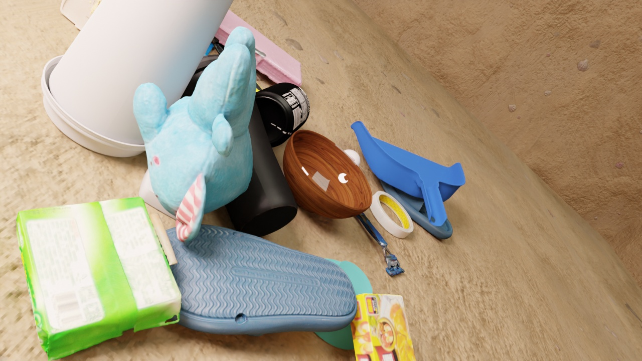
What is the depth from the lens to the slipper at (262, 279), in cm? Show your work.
Opposite edges: (175, 279), (350, 280)
True span across the view ≈ 16.5 cm
Span in pixels = √((350 - 175)² + (280 - 279)²) = 175 px
Focal length ≈ 460 px
Depth = focal length × true span / span in pixels = 460 × 16.5 / 175 = 43.4 cm
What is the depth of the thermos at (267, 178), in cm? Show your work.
Opposite edges: (202, 58), (271, 233)
True span across the view ≈ 22.5 cm
Span in pixels = √((271 - 202)² + (233 - 58)²) = 188 px
Depth = focal length × true span / span in pixels = 460 × 22.5 / 188 = 55.1 cm
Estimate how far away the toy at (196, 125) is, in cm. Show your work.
Opposite edges: (243, 27), (183, 241)
True span across the view ≈ 19.6 cm
Span in pixels = √((243 - 183)² + (241 - 27)²) = 222 px
Depth = focal length × true span / span in pixels = 460 × 19.6 / 222 = 40.6 cm
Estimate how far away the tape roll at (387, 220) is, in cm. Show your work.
Opposite edges: (372, 194), (408, 235)
True span across the view ≈ 9.6 cm
Span in pixels = √((408 - 372)² + (235 - 194)²) = 55 px
Depth = focal length × true span / span in pixels = 460 × 9.6 / 55 = 80.3 cm
